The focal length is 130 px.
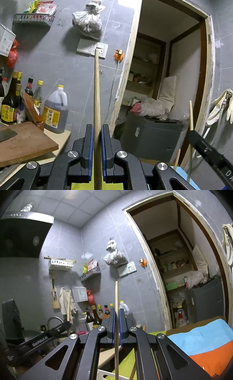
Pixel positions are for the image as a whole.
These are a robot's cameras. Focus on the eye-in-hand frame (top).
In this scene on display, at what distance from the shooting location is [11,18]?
1.668 ft

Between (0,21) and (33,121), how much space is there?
0.596m

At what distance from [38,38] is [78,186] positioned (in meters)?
0.820

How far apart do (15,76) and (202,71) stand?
133.1 cm

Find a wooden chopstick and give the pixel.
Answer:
(96, 99)

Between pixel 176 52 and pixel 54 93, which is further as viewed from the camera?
pixel 176 52

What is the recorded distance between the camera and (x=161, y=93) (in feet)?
6.170

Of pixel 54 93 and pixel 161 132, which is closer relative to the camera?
pixel 54 93

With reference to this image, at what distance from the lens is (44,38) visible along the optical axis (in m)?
0.678

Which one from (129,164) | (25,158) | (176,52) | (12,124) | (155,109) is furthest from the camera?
(176,52)

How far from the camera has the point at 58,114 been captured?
617mm

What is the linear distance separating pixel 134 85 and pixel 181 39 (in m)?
1.051

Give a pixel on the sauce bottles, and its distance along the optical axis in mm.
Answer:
(10, 103), 475 mm

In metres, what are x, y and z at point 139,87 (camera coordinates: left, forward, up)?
(-0.378, 2.150, 0.115)

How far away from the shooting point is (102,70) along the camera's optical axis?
0.745m

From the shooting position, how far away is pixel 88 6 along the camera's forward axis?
2.050ft

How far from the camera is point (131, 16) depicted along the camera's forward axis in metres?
0.765

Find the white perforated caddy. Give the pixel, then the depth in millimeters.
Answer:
[3,40], 455 millimeters

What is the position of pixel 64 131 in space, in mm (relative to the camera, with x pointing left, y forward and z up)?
(290, 697, -209)

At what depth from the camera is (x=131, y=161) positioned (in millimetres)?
74
